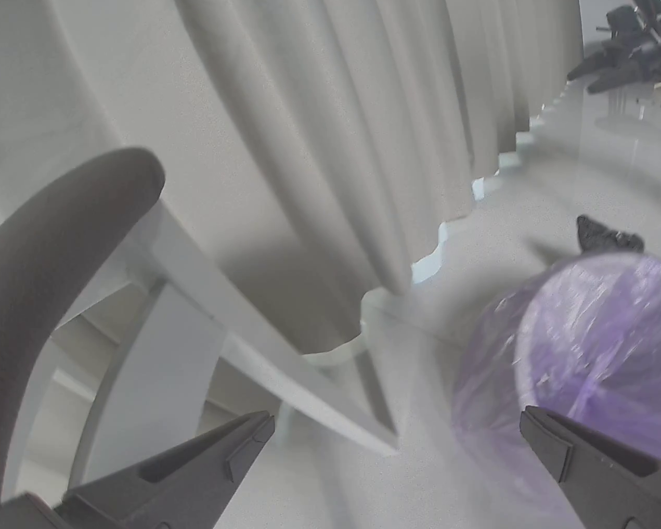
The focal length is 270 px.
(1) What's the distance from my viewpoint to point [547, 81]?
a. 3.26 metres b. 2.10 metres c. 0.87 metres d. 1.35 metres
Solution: c
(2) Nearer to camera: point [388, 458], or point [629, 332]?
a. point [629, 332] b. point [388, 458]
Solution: a
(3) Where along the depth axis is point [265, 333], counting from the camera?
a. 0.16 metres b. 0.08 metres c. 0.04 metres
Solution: a
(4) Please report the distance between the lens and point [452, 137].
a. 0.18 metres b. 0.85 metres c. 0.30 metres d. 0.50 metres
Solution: d
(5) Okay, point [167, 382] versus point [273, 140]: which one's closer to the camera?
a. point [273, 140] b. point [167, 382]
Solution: b
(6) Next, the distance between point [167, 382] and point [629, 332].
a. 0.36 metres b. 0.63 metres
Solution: a
